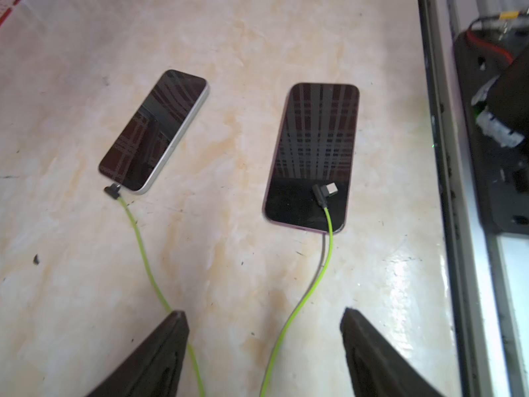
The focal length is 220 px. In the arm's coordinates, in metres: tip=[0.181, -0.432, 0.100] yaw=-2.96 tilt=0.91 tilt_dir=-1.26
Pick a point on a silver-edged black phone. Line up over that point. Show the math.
Silver-edged black phone: at (154, 130)
Where the gripper would land: (281, 314)
Error right in the image ~ -0.137 m
Error up in the image ~ 0.175 m
Image right, in the arm's axes = (cos(yaw), sin(yaw)) = (cos(-2.96), sin(-2.96)) = (-0.984, -0.181)
Image up, in the arm's axes = (-sin(yaw), cos(yaw)) = (0.181, -0.984)
Move = error right * image right + error up * image up = -0.137 * (-0.984, -0.181) + 0.175 * (0.181, -0.984) = (0.166, -0.147) m
Target = tip + move = (0.181, -0.432) + (0.166, -0.147) = (0.347, -0.579) m
Distance to move = sqrt(0.166**2 + (-0.147)**2) = 0.222 m
Lined up before moving (within 0.02 m)? 0.222 >= 0.02, so no
